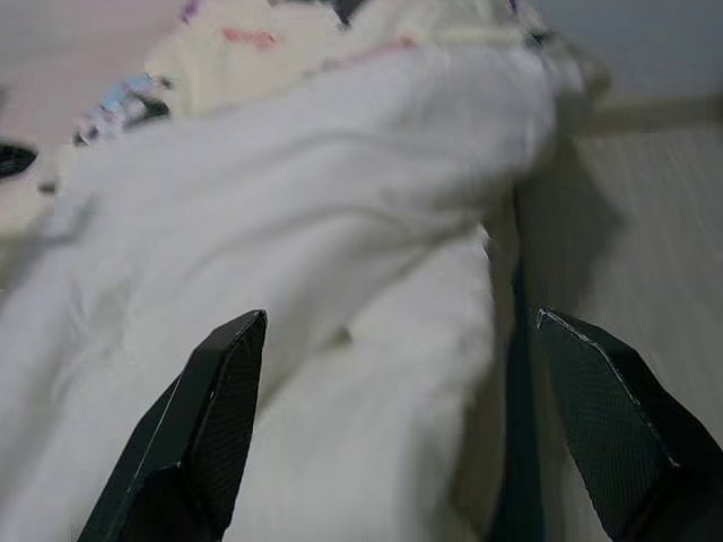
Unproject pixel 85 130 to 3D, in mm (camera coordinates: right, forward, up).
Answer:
(-370, 621, 187)

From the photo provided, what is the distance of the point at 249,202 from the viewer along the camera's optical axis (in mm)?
361

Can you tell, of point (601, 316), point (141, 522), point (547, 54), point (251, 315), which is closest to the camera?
point (141, 522)

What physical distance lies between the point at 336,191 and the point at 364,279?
0.076 m

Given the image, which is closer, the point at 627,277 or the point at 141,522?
the point at 141,522

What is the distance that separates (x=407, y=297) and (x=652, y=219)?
717 millimetres

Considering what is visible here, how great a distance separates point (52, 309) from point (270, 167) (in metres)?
0.198

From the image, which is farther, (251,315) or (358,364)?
(358,364)

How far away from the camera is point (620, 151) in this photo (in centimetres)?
93.2

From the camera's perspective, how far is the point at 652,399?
0.075 meters

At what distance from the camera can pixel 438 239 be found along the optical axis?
1.176ft

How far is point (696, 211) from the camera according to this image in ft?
2.659

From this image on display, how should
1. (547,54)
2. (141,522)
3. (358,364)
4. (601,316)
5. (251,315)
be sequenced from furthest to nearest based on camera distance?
(601,316) → (547,54) → (358,364) → (251,315) → (141,522)

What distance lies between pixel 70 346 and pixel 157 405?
1.050 ft

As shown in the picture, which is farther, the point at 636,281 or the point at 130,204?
the point at 636,281

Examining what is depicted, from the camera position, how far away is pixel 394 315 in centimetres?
31.4

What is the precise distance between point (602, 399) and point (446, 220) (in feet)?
0.922

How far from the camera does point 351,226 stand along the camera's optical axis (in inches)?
12.87

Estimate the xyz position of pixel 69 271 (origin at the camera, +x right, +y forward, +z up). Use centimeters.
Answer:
(-23.0, 36.5, -0.2)

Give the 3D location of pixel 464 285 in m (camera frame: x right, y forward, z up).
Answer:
(0.072, 0.319, -0.011)

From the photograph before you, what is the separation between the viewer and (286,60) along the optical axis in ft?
2.004

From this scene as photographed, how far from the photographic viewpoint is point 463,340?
27.4 cm

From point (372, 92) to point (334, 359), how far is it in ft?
0.742
